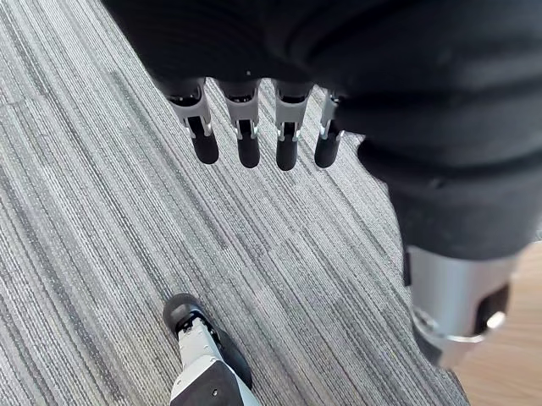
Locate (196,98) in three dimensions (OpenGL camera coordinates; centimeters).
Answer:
(-3.9, 5.3, -12.2)

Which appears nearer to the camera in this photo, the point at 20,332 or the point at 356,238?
the point at 20,332

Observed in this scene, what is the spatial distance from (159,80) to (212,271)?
1.354ft

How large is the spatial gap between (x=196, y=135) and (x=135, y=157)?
395 mm

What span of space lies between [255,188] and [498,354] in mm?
486

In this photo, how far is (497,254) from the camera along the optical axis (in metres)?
0.05

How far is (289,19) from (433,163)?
0.118ft

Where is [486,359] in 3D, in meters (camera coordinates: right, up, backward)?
(0.328, -0.235, -0.406)

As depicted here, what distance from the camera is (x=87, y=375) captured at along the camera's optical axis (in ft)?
1.19

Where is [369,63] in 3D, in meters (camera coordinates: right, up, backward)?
(0.015, 0.024, -0.043)

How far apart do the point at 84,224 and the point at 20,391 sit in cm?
23.9

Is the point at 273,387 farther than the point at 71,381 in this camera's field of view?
Yes

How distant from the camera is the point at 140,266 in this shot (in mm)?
429

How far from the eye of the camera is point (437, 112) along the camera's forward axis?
0.04m

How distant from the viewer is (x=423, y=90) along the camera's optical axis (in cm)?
4.0

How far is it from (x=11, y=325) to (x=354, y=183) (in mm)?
654

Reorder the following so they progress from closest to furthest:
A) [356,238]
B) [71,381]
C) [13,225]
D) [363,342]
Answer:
[71,381] < [13,225] < [363,342] < [356,238]

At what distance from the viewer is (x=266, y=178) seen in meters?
0.55

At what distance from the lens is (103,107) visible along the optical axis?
49.2 cm

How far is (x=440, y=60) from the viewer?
37mm

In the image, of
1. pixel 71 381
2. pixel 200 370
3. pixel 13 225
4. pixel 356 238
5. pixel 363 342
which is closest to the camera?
pixel 200 370

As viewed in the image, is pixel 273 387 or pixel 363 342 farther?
pixel 363 342

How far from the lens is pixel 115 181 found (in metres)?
0.46
